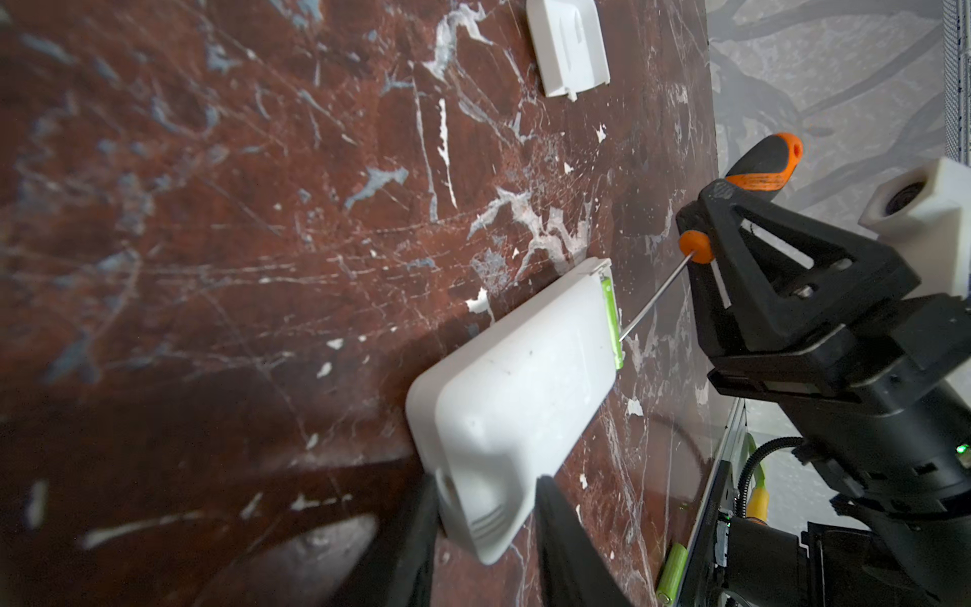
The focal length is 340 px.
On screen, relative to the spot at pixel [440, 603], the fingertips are higher.
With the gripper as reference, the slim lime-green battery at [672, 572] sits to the right.
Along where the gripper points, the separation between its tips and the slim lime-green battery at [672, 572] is 7 cm.
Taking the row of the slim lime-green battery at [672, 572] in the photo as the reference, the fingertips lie above it.
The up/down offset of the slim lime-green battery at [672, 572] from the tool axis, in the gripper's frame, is 18 cm down.
